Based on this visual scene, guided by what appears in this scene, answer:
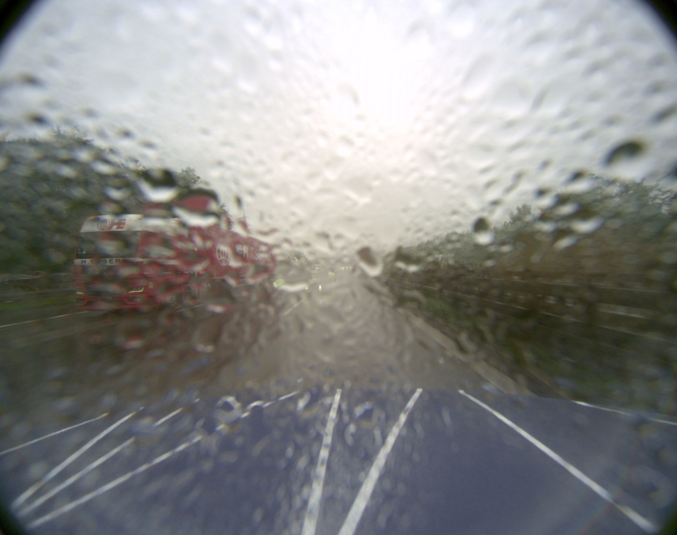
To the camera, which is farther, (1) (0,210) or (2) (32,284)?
(1) (0,210)

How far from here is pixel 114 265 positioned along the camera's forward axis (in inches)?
328

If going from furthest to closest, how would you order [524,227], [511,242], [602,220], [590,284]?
[511,242], [524,227], [602,220], [590,284]

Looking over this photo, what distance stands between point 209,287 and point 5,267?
19.0m

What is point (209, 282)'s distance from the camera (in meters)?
12.8

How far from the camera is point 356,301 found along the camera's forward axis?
10987 millimetres

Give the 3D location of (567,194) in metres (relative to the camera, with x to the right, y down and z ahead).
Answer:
(30.09, -9.98, 31.48)

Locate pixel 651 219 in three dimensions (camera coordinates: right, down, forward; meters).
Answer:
(32.10, -5.17, 24.52)

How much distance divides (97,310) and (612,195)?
60.0m

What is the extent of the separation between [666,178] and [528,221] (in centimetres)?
1735

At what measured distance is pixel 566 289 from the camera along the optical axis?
12.5ft

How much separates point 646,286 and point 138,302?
12.7 meters

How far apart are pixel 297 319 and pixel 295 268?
25.0m

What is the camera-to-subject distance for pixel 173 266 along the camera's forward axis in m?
9.71

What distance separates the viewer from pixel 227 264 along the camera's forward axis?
14037mm

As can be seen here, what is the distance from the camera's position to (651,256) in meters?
3.81

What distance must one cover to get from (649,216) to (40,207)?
57.4m

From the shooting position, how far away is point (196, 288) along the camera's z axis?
36.6ft

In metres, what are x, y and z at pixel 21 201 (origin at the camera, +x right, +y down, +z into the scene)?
(-28.24, -6.13, 21.07)

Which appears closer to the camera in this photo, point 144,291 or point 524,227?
point 144,291

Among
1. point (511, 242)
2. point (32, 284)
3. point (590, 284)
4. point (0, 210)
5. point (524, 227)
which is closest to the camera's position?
point (590, 284)

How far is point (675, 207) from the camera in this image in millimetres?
22973

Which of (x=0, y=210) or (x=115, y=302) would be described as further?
(x=0, y=210)
